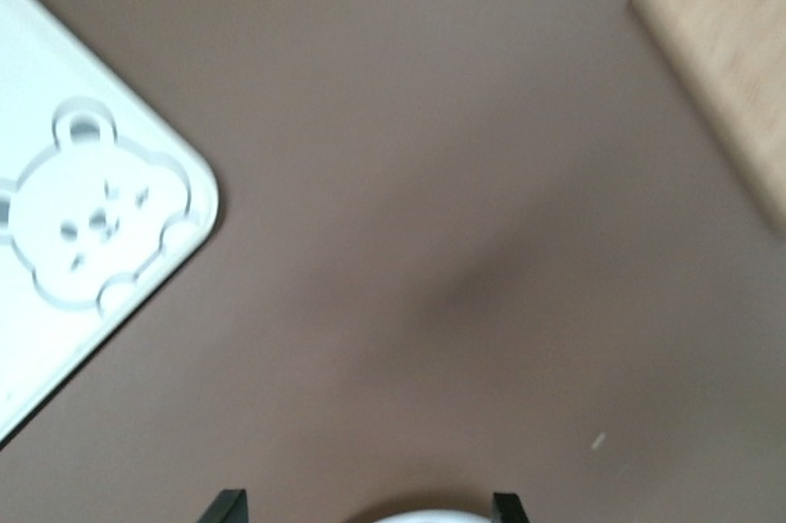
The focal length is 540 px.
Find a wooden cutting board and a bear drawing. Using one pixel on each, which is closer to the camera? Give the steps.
Wooden cutting board: pixel (758, 53), depth ≈ 41.1 cm
Bear drawing: pixel (92, 210), depth ≈ 33.7 cm
Comparison: 33.7 < 41.1
Answer: bear drawing
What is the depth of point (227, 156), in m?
0.354
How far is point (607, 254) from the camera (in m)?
0.420
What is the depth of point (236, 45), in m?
0.347
